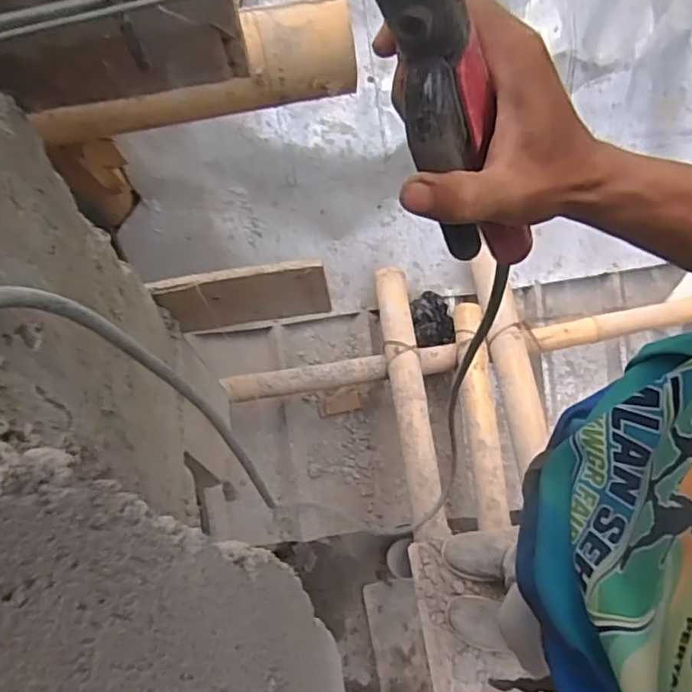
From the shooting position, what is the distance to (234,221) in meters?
1.639

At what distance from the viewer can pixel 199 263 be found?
1.727m

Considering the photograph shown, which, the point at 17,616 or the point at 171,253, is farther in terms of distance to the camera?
the point at 171,253

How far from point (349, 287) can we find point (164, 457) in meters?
1.223

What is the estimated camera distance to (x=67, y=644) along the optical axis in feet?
0.336

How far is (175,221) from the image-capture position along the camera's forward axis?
5.380ft

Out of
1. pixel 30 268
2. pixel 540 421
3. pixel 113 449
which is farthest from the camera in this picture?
pixel 540 421

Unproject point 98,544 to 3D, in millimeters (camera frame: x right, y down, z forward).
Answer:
(-51, 41, 122)

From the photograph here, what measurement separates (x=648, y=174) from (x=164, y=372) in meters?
0.349

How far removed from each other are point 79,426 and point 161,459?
0.607 feet

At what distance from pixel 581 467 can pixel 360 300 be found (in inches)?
55.86

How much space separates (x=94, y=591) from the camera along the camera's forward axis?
0.116m

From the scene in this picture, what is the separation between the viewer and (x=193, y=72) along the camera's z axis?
45.4 cm

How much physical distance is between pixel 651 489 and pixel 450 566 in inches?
42.43

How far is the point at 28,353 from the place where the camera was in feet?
1.210

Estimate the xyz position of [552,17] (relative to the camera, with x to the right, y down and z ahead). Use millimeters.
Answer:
(516, -804, 1587)

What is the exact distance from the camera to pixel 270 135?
60.36 inches

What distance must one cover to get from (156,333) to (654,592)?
555 millimetres

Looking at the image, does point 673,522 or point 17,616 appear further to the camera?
point 673,522

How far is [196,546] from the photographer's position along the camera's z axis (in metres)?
0.191

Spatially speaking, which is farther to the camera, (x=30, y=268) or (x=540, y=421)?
(x=540, y=421)

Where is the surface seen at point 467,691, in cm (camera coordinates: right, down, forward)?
(26.5, 75.6, 122.8)

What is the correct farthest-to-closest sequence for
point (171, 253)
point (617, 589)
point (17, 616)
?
point (171, 253)
point (617, 589)
point (17, 616)
